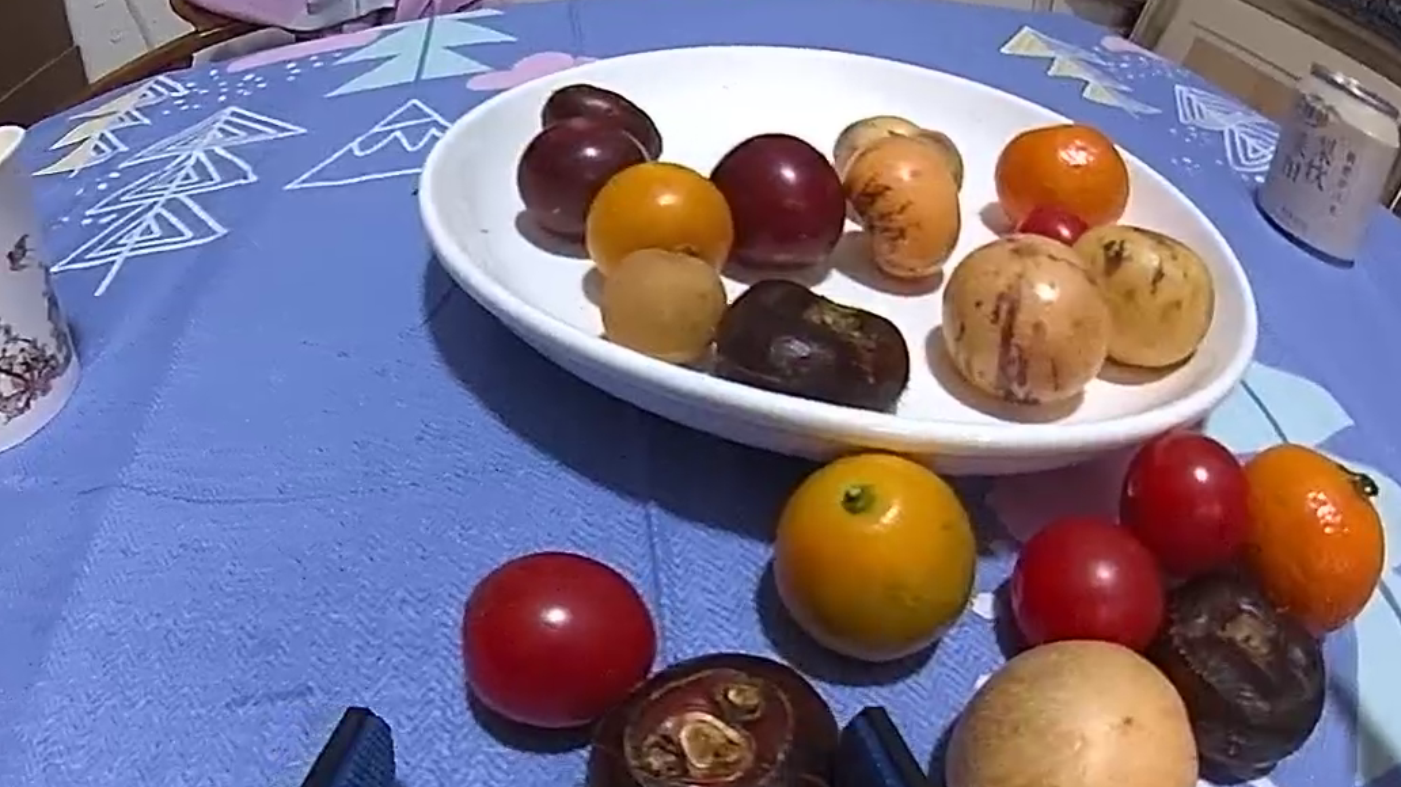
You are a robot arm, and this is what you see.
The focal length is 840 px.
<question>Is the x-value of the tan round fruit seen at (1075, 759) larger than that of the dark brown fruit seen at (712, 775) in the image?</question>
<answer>Yes.</answer>
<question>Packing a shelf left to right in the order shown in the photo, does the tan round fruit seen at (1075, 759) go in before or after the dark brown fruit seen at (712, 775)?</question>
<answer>After.</answer>
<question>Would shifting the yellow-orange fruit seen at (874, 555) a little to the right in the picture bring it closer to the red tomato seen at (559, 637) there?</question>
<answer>No.</answer>
